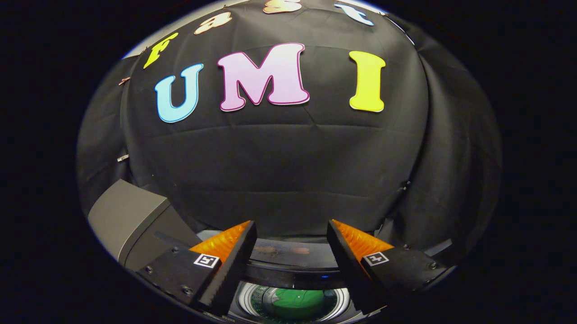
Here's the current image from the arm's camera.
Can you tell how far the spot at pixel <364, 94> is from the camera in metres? 0.462
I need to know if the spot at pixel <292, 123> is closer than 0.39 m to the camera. No.
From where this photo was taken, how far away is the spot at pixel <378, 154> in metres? 0.573
